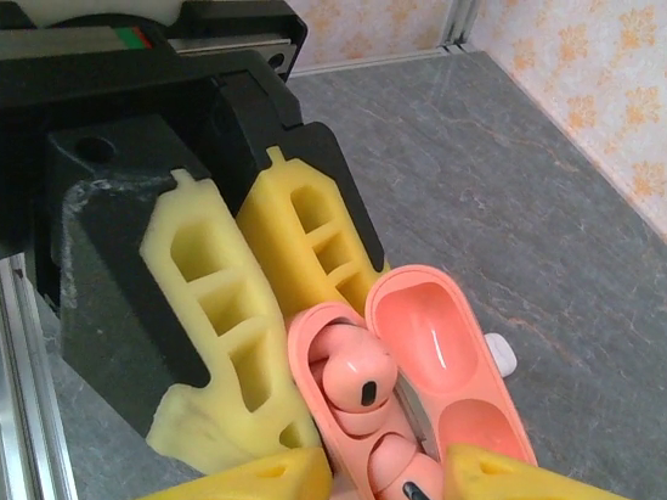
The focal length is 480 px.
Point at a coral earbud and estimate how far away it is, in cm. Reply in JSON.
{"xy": [357, 374], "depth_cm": 9.0}
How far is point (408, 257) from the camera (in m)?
0.531
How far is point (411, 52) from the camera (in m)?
0.801
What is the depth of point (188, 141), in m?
0.105
